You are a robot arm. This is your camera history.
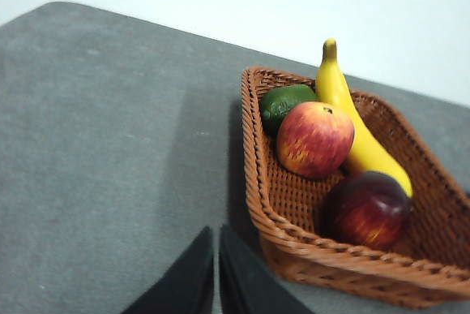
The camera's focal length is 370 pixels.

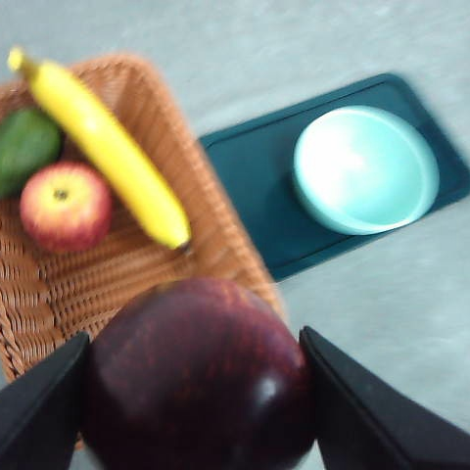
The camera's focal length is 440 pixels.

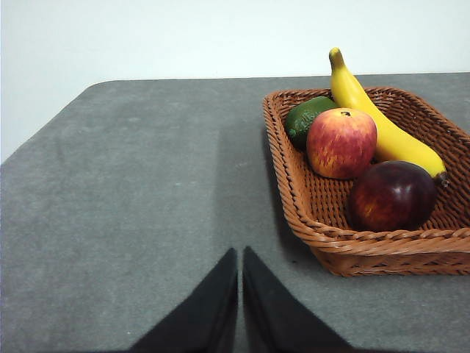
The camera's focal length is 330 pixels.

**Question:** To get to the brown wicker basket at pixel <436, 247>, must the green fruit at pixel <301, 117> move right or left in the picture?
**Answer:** Right

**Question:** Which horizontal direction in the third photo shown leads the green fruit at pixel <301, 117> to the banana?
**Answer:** Right

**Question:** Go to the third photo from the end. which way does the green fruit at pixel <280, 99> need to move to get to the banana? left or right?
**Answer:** Right

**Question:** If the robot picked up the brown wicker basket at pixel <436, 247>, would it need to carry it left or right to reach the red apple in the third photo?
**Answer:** Left

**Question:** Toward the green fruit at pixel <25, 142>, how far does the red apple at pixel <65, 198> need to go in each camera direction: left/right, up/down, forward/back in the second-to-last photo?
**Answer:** 4.0 cm left, 4.7 cm up, 3.0 cm forward

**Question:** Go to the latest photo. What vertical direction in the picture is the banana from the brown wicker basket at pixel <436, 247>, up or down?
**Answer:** Up

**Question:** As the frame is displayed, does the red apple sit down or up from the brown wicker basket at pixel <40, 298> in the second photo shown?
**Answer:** Up

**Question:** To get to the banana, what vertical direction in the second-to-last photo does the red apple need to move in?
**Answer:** Up

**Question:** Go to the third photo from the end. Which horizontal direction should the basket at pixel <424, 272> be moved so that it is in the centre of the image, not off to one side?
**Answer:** Left

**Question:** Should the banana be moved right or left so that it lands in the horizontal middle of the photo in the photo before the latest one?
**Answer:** Right

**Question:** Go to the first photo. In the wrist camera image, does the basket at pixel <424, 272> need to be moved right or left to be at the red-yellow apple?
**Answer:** Left

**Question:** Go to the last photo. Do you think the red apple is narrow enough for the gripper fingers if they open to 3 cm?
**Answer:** No

